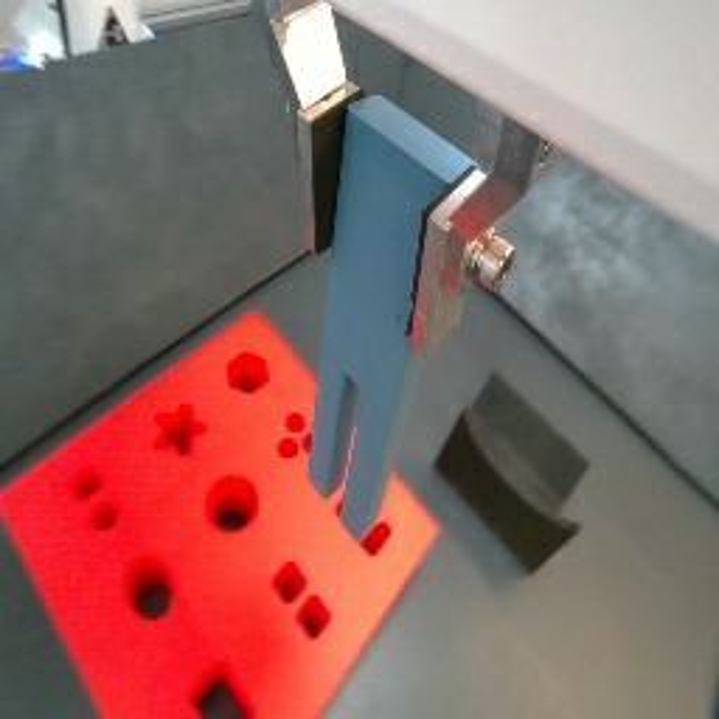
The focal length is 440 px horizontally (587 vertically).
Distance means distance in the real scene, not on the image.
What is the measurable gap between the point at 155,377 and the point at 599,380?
1.702 feet

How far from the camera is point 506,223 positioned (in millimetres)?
598

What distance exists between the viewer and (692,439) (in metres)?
0.50

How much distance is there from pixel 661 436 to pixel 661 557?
12.1 centimetres

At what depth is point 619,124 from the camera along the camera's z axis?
63 mm

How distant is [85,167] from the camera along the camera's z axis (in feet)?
1.26

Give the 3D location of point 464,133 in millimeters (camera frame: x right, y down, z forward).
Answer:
(173, -261, 665)

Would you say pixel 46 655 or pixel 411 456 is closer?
pixel 46 655

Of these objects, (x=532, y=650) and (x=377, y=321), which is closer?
(x=377, y=321)

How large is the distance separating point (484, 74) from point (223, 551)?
0.30 meters

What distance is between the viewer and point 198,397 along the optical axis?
370mm

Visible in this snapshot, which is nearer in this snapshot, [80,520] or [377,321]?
[377,321]

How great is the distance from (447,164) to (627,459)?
0.50 meters

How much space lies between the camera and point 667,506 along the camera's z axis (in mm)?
485

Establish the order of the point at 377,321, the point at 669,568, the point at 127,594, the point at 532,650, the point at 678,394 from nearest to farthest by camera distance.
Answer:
the point at 377,321, the point at 127,594, the point at 532,650, the point at 669,568, the point at 678,394

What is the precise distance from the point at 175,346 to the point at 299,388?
14.6 centimetres

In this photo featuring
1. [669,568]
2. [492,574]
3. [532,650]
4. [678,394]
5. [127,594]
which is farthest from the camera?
[678,394]

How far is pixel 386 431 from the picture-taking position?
0.554 feet

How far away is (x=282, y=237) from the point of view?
535mm

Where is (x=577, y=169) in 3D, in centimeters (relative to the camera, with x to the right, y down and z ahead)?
(28.9, -18.5, 55.7)

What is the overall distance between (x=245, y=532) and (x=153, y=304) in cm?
20.8

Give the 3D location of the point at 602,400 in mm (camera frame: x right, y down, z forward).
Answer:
(315, 35, 547)

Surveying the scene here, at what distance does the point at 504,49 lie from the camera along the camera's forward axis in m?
0.07
